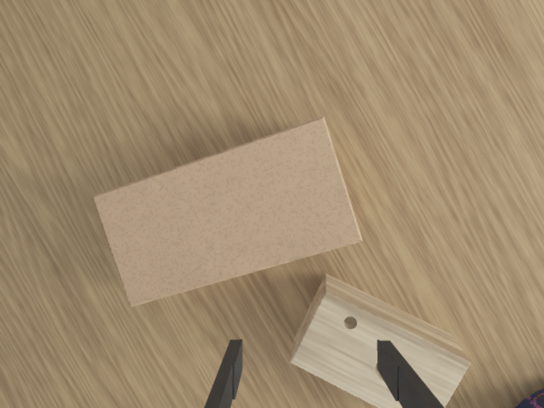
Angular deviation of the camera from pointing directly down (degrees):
10°
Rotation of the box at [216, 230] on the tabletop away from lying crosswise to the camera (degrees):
18°
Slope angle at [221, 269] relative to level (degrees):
0°
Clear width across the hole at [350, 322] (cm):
0.6 cm
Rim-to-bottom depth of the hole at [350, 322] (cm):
0.5 cm
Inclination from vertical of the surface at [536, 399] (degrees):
0°
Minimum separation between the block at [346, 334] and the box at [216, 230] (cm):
1.9 cm
